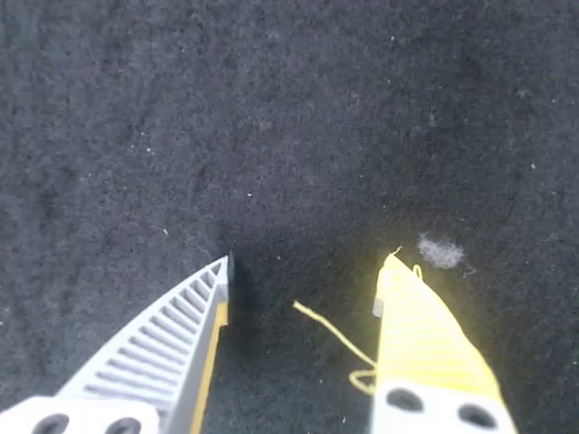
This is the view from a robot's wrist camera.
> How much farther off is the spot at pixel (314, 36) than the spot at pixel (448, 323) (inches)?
1.0
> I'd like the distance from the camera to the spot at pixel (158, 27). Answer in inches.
4.5
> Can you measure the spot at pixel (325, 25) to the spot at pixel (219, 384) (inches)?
4.2
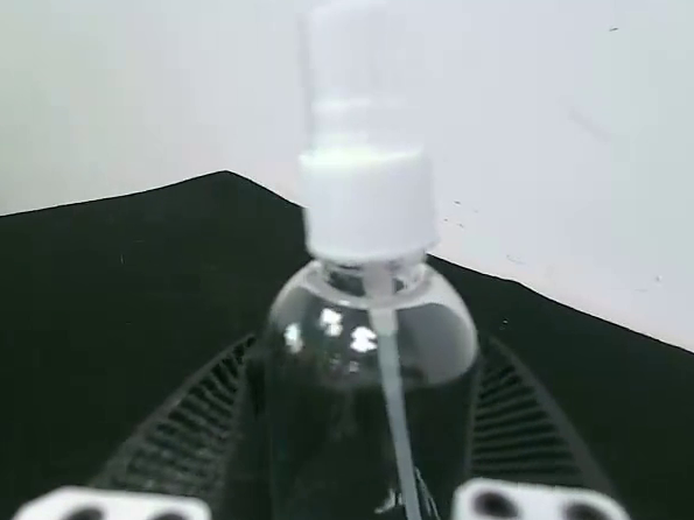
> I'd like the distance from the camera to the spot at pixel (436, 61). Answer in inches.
12.9
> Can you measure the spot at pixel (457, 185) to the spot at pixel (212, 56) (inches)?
9.5
